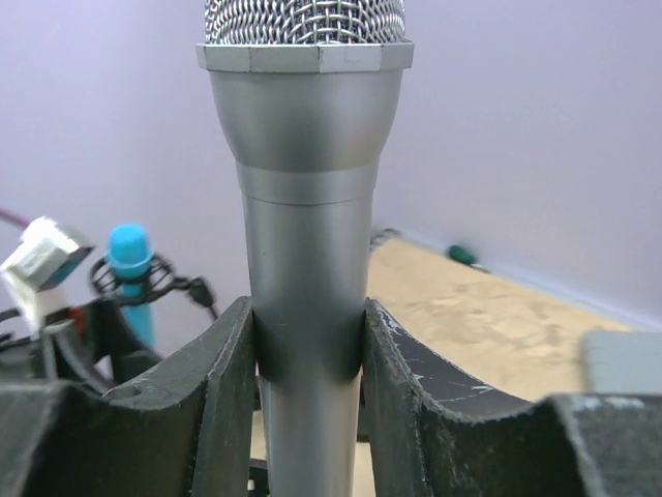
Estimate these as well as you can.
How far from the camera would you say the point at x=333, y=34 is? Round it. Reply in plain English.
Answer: Measured from the camera, the point at x=333, y=34 is 9 cm away.
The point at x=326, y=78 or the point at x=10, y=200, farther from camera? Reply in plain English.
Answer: Checking the point at x=326, y=78 against the point at x=10, y=200, the farther from the camera turns out to be the point at x=10, y=200.
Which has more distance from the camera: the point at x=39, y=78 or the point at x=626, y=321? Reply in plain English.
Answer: Between the point at x=39, y=78 and the point at x=626, y=321, the one that lies farther from the camera is the point at x=626, y=321.
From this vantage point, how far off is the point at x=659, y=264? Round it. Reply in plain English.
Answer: The point at x=659, y=264 has a depth from the camera of 66 cm.
